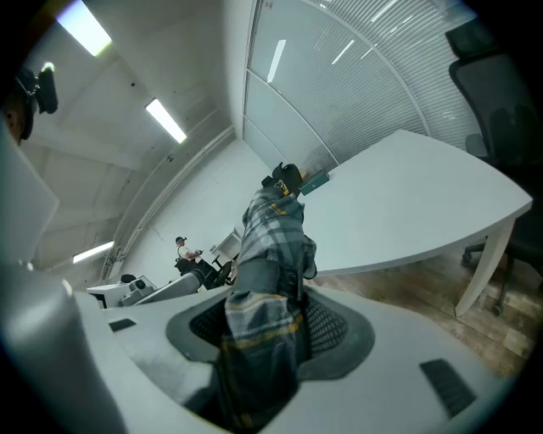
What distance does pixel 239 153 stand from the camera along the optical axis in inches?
126.14

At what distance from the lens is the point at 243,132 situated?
2.675 metres

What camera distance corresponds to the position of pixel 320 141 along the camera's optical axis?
1.424m

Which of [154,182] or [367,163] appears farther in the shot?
[154,182]

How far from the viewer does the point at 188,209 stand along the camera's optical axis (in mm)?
3095

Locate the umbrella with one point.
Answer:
(266, 253)

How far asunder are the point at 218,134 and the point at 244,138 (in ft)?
2.818

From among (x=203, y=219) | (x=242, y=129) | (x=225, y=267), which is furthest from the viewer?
(x=203, y=219)

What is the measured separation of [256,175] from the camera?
11.038 ft

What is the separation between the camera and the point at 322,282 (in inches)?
43.90

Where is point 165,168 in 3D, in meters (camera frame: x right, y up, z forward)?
(-2.746, 1.304, 2.653)

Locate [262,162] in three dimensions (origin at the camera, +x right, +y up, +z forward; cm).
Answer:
(-25.2, 154.1, 335.2)

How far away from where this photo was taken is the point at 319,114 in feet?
3.628

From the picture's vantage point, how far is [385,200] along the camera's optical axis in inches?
13.67

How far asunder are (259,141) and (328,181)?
2302 mm

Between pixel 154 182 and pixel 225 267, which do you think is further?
pixel 154 182

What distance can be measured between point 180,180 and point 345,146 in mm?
3380

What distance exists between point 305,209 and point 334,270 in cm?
52.8
